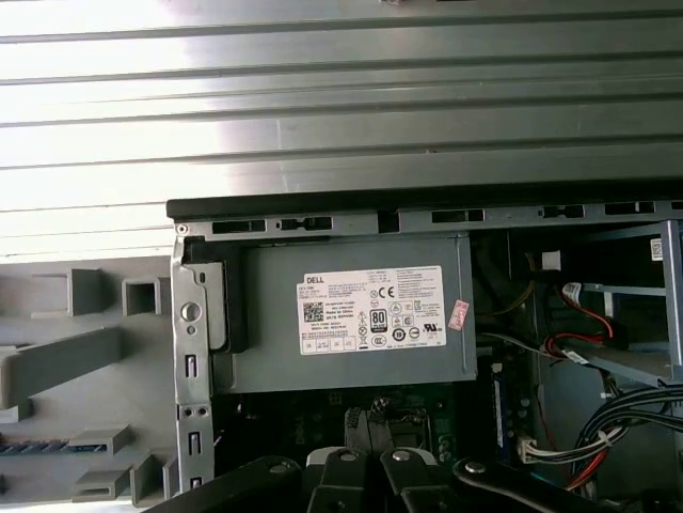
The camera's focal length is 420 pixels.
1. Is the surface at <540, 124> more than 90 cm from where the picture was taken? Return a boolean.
False
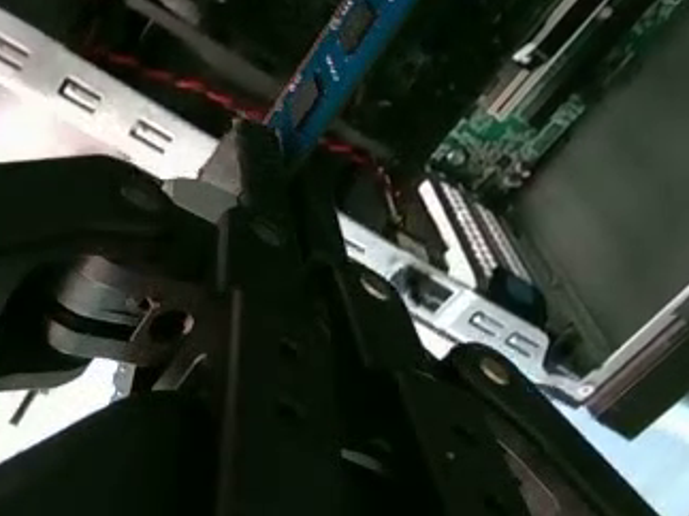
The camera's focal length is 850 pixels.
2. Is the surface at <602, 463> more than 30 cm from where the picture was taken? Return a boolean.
False
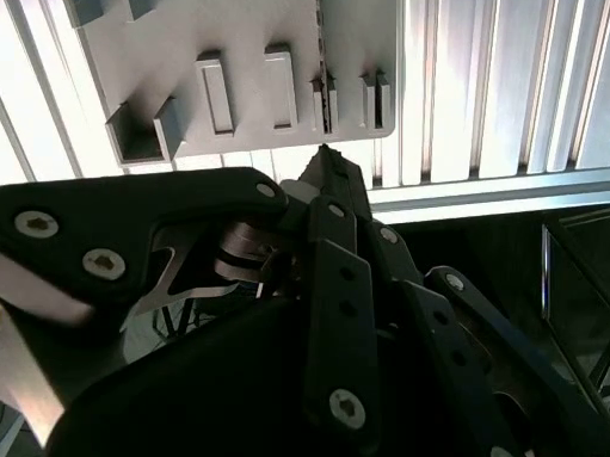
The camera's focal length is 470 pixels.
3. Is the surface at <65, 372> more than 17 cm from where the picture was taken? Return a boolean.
False
